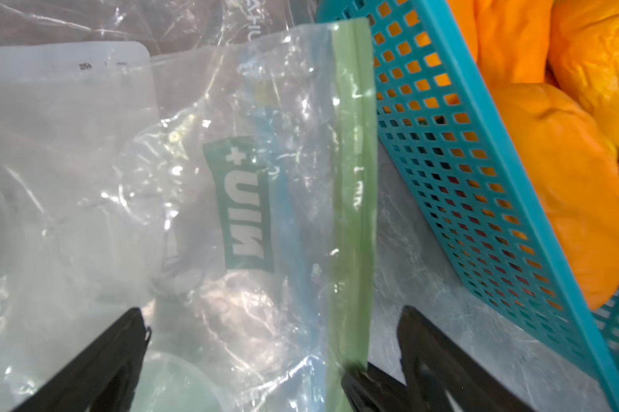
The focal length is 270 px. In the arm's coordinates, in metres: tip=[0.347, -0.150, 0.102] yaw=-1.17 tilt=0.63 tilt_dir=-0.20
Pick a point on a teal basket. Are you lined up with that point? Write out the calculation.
Teal basket: pixel (439, 132)
Spot straight below the gripper: (222, 257)
Error right in the image ≈ 0.108 m
Error up in the image ≈ 0.072 m
Image right, in the arm's axes = (cos(yaw), sin(yaw)) = (cos(-1.17), sin(-1.17)) = (0.390, -0.921)
Image up, in the arm's axes = (-sin(yaw), cos(yaw)) = (0.921, 0.390)
Move = error right · image right + error up · image up = 0.108 · (0.390, -0.921) + 0.072 · (0.921, 0.390) = (0.108, -0.071) m
Target = tip + move = (0.347, -0.150) + (0.108, -0.071) = (0.455, -0.221) m
Distance to move = √(0.108² + (-0.071)²) = 0.129 m
Lined up (within 0.02 m)? 0.129 ≥ 0.02, so no
